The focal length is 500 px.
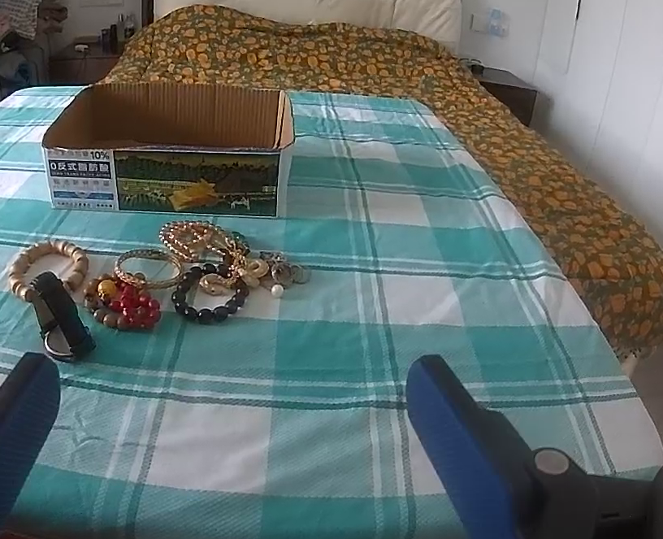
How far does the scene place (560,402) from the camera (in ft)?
1.292

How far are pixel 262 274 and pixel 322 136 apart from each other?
392 millimetres

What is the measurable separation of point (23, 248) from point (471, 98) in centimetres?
203.9

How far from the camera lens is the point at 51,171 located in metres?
0.496

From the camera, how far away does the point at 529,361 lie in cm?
43.3

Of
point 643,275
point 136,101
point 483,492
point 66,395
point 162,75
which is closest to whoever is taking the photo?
point 483,492

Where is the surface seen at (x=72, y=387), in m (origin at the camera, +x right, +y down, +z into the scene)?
(-0.191, 0.094, 0.335)

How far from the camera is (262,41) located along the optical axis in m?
2.170

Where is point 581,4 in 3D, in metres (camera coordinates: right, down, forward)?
(1.485, -1.391, 2.266)

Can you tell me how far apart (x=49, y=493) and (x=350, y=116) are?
79.6 cm

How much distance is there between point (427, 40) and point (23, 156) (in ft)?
7.463

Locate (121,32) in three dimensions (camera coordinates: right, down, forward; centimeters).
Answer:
(-114.5, -133.5, 239.8)

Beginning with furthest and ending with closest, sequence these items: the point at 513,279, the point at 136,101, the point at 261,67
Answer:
the point at 261,67 > the point at 136,101 > the point at 513,279

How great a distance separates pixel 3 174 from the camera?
0.572 m

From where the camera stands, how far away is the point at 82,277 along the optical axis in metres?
0.429

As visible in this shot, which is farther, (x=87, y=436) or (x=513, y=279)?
(x=513, y=279)

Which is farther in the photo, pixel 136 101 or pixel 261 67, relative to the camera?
pixel 261 67

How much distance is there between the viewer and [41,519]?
250mm

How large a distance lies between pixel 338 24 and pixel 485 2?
984 mm

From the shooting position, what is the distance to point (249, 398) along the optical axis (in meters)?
0.363

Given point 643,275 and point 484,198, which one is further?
point 643,275

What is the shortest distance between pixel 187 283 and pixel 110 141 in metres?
0.362

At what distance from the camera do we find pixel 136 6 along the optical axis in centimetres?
233.0
